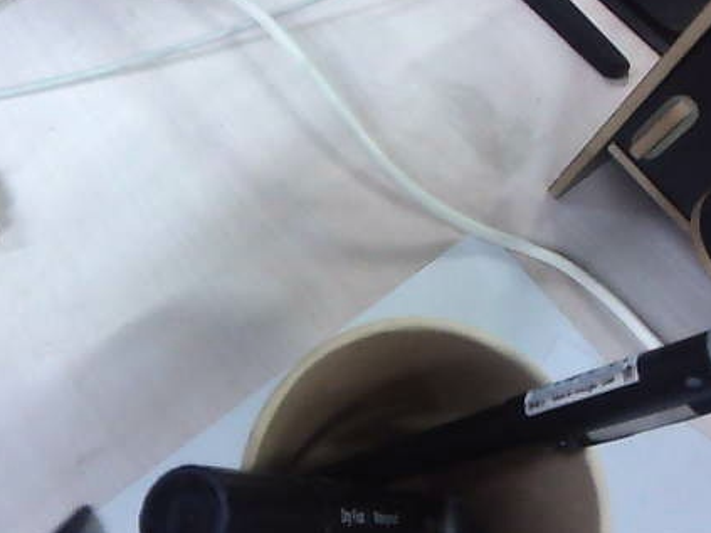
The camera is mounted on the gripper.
Q1. What is the depth value of point <252, 187>?
A1. 27.9 cm

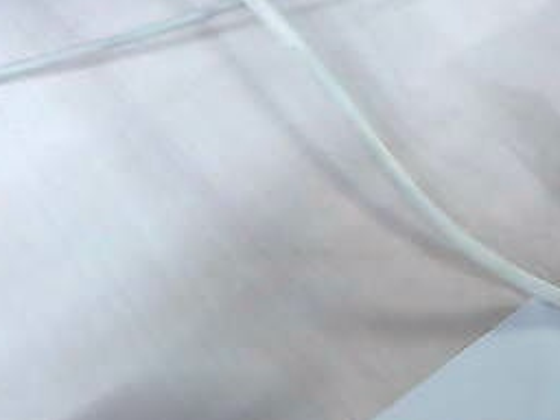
Q2. What is the depth value of point <33, 230>?
A2. 25.9 cm

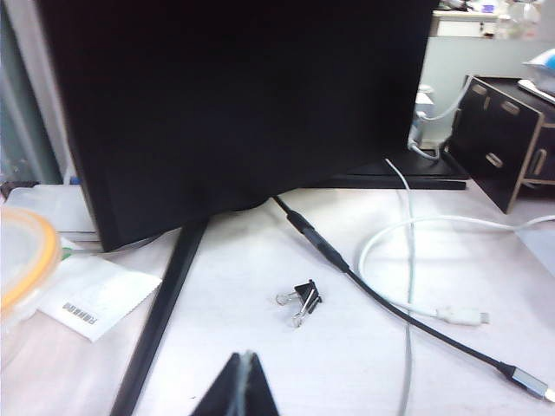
Q3. What is the depth value of point <539, 253>?
A3. 40.0 cm

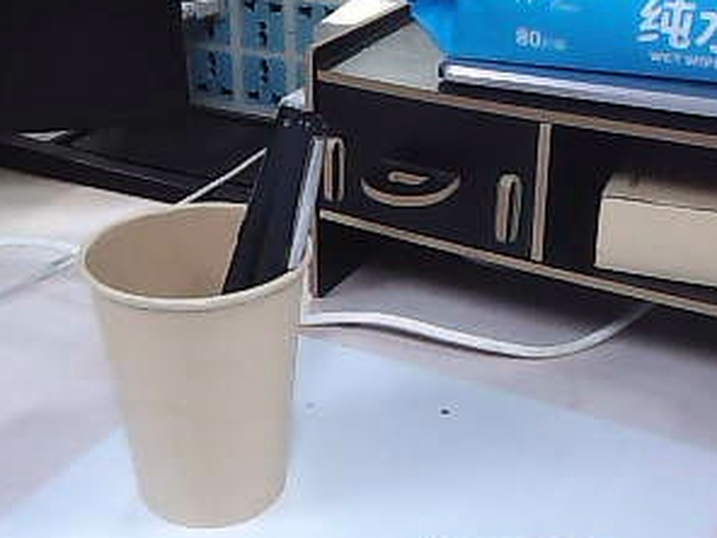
Q4. What is the depth value of point <500, 270>?
A4. 54.5 cm

